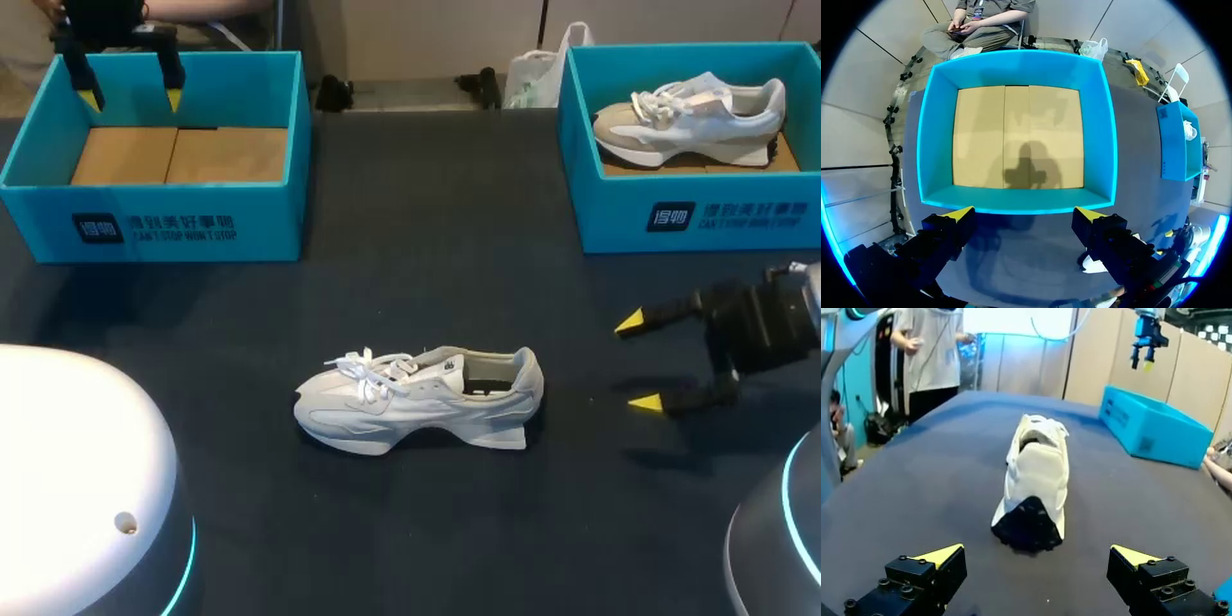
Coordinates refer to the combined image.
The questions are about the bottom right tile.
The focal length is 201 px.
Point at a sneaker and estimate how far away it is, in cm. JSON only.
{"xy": [1033, 481], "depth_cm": 18.7}
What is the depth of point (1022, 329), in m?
1.505
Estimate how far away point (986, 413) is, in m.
0.645
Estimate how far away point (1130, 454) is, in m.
0.509
